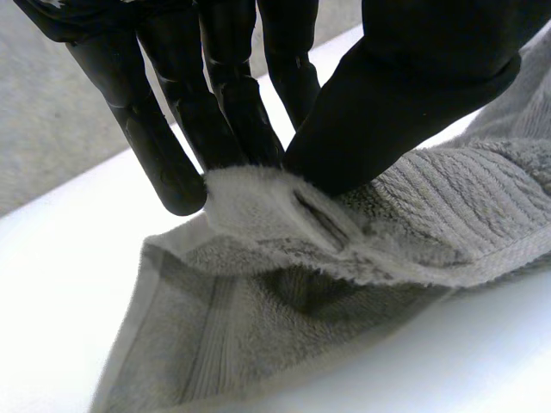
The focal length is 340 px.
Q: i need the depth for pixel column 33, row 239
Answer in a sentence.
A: Pixel column 33, row 239 is at a depth of 454 millimetres.
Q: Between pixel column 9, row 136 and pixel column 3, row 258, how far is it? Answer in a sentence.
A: In the real scene, pixel column 3, row 258 and pixel column 9, row 136 are separated by 207 millimetres, point to point.
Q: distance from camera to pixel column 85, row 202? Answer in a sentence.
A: The distance from the camera to pixel column 85, row 202 comes out to 497 millimetres.
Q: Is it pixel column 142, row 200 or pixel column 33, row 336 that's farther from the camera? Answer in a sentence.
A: For pixel column 142, row 200 versus pixel column 33, row 336, the deeper object is pixel column 142, row 200.
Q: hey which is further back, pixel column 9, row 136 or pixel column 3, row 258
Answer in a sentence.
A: Checking pixel column 9, row 136 against pixel column 3, row 258, the farther from the camera turns out to be pixel column 9, row 136.
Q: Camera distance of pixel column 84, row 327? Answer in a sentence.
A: From where the picture was taken, pixel column 84, row 327 is about 294 millimetres away.
